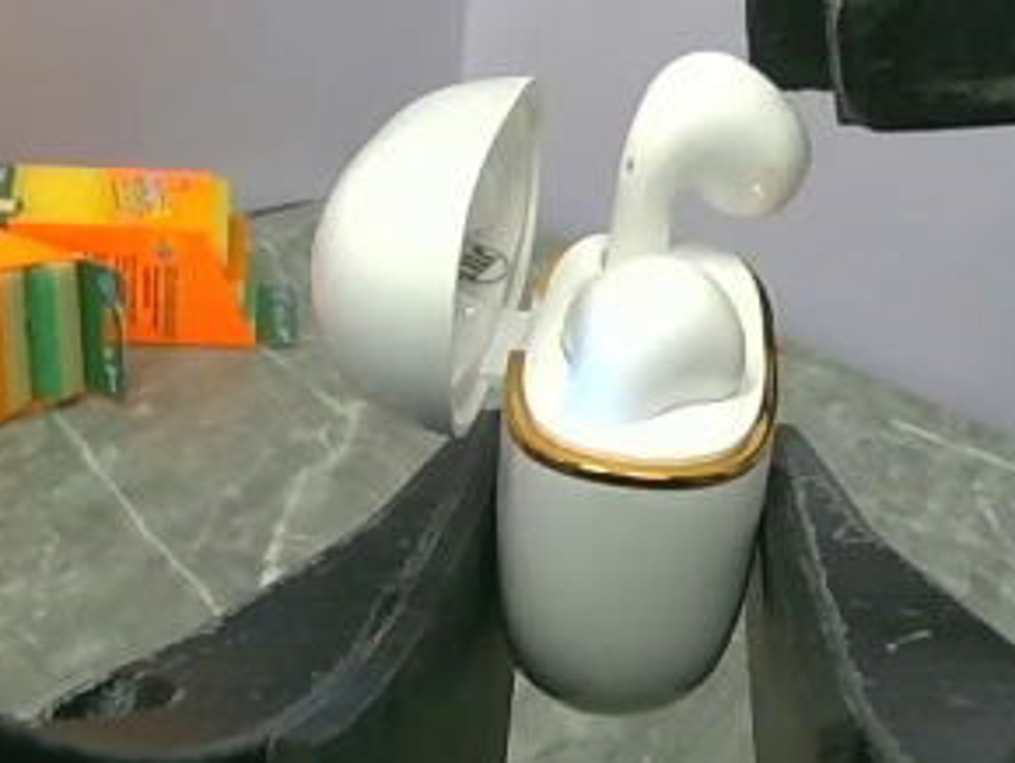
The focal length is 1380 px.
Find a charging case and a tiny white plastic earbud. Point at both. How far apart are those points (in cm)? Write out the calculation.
Charging case: at (621, 523), depth: about 10.4 cm
Tiny white plastic earbud: at (652, 330), depth: about 10.9 cm
Gap in the image plane: about 1.5 cm
Depth gap = 10.9 - 10.4 = 0.5 cm
Total distance = sqrt(gap in the image plane^2 + depth gap^2) = sqrt(1.5^2 + 0.5^2) = 1.6 cm
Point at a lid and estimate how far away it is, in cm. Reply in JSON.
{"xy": [428, 218], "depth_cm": 11.6}
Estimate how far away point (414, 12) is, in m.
0.918
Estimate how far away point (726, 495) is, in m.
0.106
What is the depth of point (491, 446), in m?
0.131
